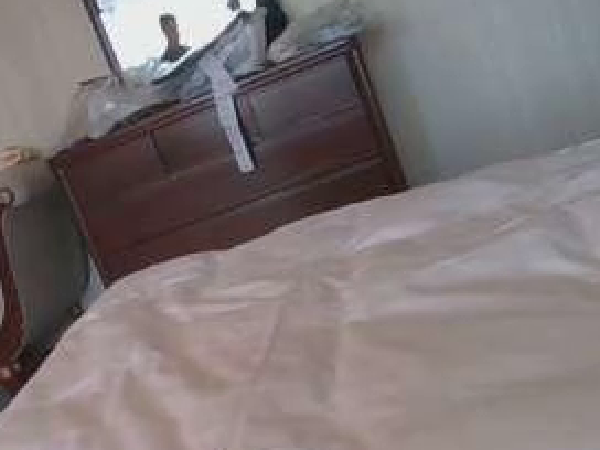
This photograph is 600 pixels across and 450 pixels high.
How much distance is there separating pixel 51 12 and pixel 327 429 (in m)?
3.125

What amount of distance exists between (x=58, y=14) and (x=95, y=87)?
0.546m

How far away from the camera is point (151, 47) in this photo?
3.453m

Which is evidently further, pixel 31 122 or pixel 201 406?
pixel 31 122

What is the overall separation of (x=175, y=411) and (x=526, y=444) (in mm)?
407

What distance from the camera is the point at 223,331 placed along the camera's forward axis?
3.680ft

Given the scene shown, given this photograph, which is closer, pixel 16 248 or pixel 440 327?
pixel 440 327

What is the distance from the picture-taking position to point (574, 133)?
3459 millimetres

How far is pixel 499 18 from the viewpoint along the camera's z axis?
339.3cm

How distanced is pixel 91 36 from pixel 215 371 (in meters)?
2.795

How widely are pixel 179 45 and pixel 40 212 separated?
34.01 inches

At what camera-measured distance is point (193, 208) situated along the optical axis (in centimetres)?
312.5

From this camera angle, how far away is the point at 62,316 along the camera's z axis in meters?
3.350

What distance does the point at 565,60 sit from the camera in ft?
11.178

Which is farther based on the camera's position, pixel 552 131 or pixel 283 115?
pixel 552 131

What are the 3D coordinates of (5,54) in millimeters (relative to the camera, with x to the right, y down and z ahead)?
(-1226, -714, 3545)

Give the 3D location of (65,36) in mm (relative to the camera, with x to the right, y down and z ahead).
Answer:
(-960, -769, 3511)

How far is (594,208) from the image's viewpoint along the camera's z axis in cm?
110.2

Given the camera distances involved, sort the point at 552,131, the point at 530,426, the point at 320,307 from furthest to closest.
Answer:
the point at 552,131 → the point at 320,307 → the point at 530,426

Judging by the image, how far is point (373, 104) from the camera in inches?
118.45

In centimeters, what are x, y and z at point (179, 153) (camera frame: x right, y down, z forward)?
(-43.1, -25.3, 308.3)

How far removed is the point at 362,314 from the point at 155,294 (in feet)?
1.838

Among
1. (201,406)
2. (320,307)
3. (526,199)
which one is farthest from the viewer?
(526,199)
